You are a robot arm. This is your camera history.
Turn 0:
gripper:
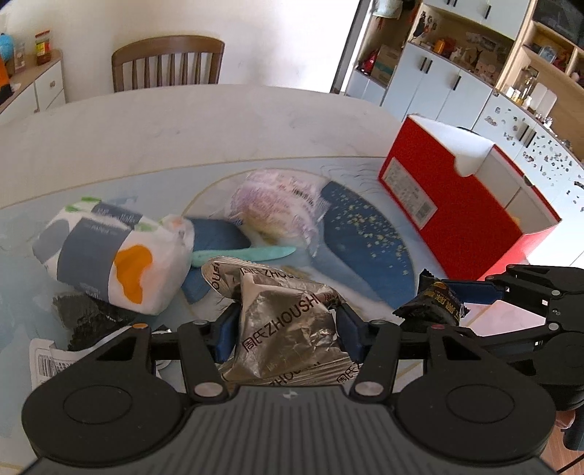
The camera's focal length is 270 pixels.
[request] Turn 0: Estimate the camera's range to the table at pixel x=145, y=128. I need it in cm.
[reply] 33.7 centimeters
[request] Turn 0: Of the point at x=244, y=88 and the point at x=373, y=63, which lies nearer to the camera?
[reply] The point at x=244, y=88
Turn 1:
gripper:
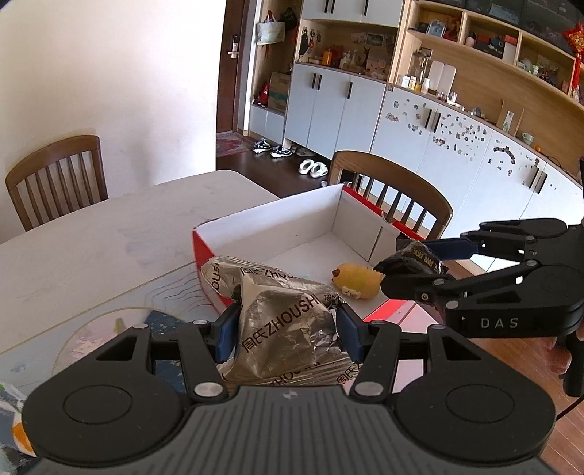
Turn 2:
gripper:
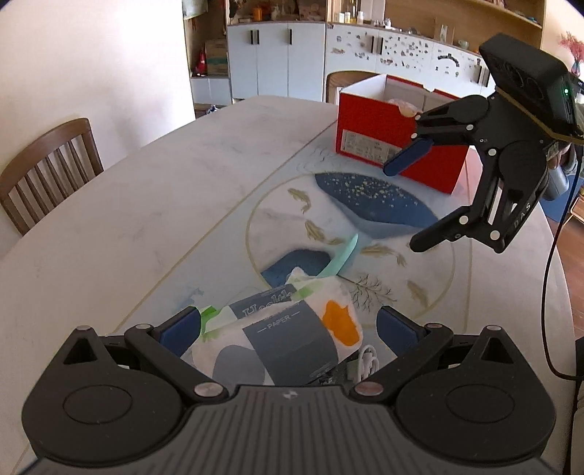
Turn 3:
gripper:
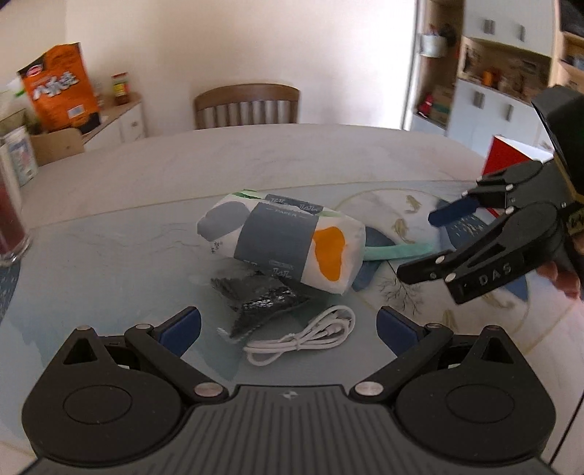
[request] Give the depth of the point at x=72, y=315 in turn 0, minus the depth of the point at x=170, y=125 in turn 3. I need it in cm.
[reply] -88.4 centimeters
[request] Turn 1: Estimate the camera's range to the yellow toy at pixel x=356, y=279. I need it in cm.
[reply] 38.6 centimeters
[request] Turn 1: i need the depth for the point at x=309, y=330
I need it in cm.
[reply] 12.6 centimeters
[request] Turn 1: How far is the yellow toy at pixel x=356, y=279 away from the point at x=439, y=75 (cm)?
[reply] 196.7 centimeters
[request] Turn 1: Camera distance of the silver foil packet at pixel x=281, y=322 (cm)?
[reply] 12.5 centimeters
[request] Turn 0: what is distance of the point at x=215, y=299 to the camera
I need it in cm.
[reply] 20.4 centimeters
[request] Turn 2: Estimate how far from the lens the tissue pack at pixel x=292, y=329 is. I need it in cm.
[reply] 15.5 centimeters
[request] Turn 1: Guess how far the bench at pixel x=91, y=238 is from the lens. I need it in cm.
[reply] 42.2 centimeters
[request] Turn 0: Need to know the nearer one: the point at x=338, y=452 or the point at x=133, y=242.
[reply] The point at x=338, y=452
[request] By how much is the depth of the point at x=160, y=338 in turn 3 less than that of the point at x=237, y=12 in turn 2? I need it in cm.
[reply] 175.6 centimeters
